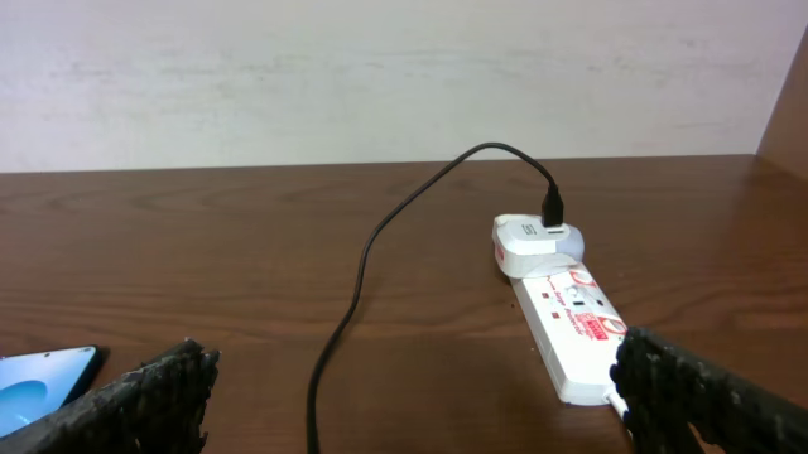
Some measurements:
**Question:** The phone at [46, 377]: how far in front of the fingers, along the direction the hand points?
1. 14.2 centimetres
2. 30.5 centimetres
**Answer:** 1.

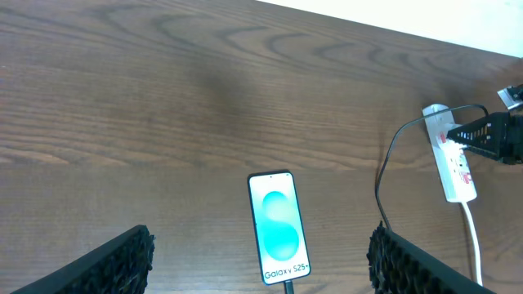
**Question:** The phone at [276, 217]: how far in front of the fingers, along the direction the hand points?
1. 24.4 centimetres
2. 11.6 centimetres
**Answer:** 1.

